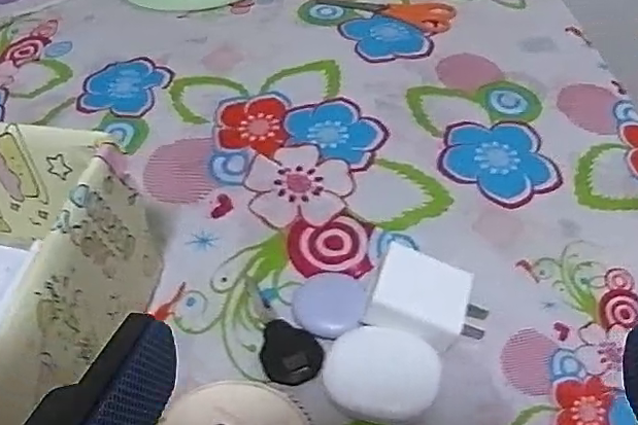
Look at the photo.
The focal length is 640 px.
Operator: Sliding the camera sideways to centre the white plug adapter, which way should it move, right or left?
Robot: right
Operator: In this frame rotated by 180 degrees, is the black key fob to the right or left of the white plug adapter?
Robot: right
